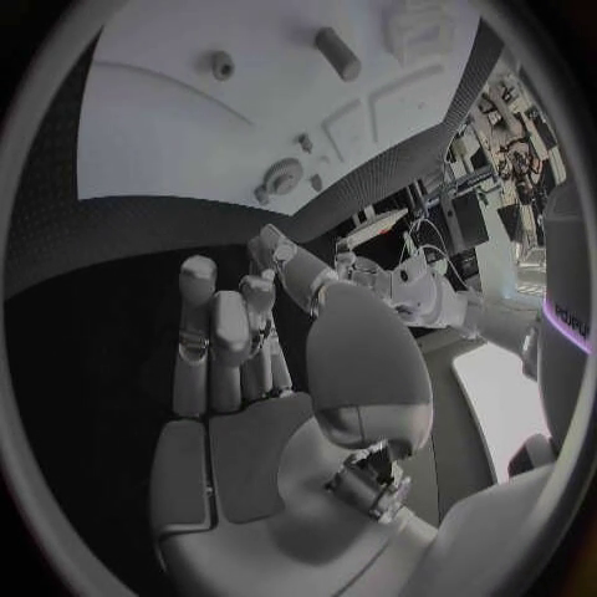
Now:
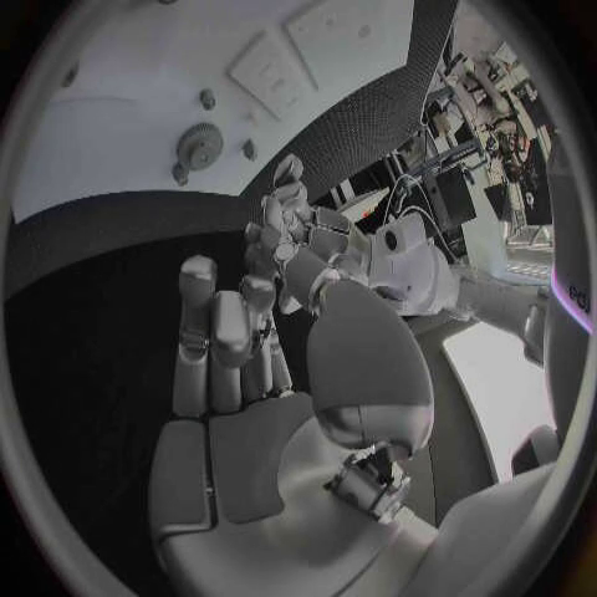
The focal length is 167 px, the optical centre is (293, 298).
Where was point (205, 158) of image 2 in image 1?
[288, 187]
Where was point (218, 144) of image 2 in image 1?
[298, 177]
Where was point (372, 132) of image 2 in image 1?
[404, 169]
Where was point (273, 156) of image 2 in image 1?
[328, 187]
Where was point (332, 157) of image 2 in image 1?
[369, 188]
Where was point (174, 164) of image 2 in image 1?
[259, 186]
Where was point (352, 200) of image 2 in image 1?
[373, 219]
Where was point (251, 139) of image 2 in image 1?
[319, 174]
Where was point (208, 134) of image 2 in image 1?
[294, 169]
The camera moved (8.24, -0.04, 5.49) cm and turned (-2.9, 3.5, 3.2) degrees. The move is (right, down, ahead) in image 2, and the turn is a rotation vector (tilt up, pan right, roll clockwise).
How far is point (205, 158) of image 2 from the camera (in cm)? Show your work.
Match in image 1: (288, 187)
Lens distortion: too large to triangulate
Estimated depth ~ 16.5 cm
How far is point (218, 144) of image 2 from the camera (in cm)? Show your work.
Match in image 1: (298, 177)
Lens distortion: too large to triangulate
Estimated depth ~ 16.5 cm
